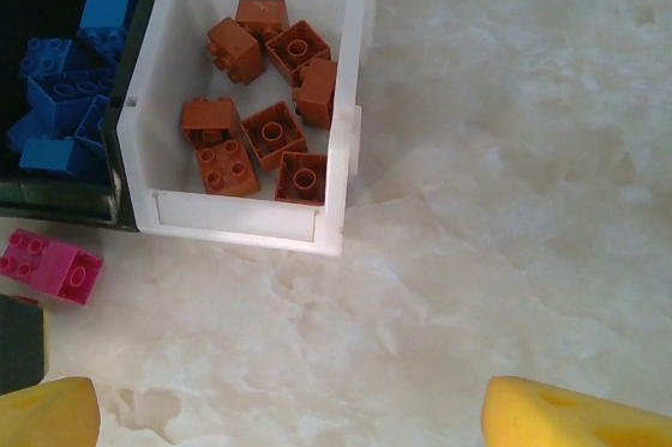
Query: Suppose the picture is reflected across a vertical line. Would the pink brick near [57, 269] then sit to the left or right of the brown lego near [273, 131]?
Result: right
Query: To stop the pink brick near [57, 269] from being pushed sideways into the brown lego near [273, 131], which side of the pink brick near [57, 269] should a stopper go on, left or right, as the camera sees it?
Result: right
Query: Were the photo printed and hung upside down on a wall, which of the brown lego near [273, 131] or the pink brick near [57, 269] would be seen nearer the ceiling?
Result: the pink brick
